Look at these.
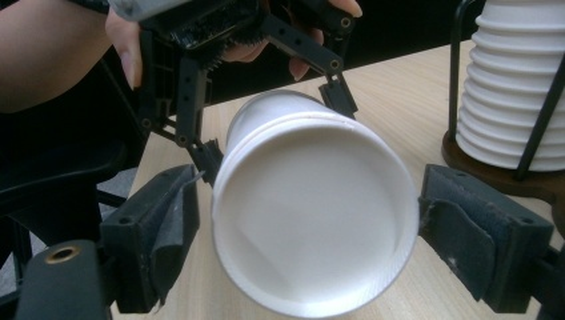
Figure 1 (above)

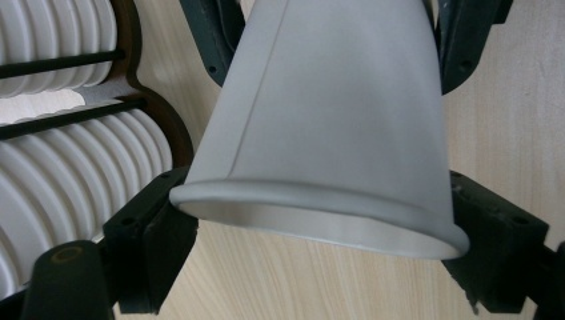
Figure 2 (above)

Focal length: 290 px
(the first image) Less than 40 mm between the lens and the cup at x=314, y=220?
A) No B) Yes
A)
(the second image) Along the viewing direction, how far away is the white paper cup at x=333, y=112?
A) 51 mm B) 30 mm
A)
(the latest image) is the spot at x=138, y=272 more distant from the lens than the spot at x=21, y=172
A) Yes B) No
B)
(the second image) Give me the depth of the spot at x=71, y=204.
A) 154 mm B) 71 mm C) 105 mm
A)
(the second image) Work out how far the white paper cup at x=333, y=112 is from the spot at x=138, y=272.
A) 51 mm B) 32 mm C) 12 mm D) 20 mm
A)
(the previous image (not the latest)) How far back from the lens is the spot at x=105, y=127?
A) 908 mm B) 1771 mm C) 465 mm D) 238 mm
C)
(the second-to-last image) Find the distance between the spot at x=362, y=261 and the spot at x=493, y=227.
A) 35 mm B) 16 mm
A)
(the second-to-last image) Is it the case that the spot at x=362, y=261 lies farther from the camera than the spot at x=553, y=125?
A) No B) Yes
A)
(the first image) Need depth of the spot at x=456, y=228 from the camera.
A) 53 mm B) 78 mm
B)
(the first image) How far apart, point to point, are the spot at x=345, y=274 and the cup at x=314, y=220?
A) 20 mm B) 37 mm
A)
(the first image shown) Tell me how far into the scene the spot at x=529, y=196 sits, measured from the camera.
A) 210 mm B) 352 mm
A)
